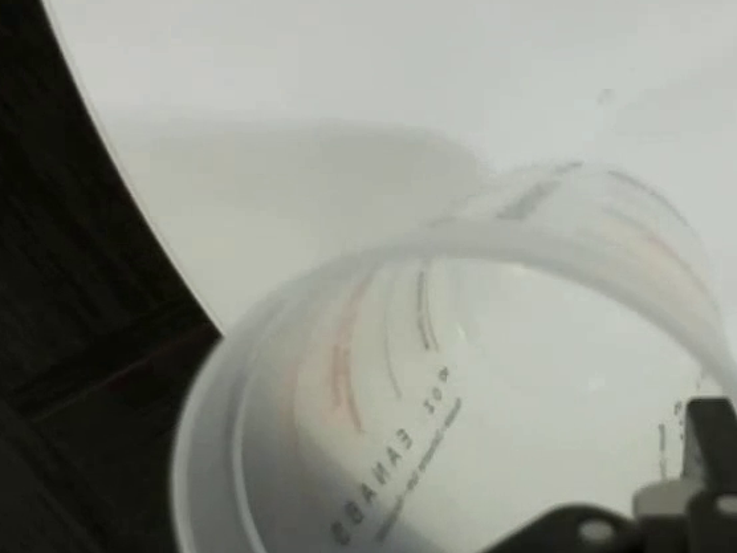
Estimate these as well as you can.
Pixel (31, 529) lies at roughly 134.8cm from the camera.
From the lens, pixel (607, 8) is about 25.4cm away.
From the camera's viewpoint, the closer of pixel (41, 149) and pixel (192, 236) is pixel (192, 236).
The depth of pixel (123, 375) is 122.5cm.
In camera coordinates, pixel (371, 48) has a depth of 27.2cm.
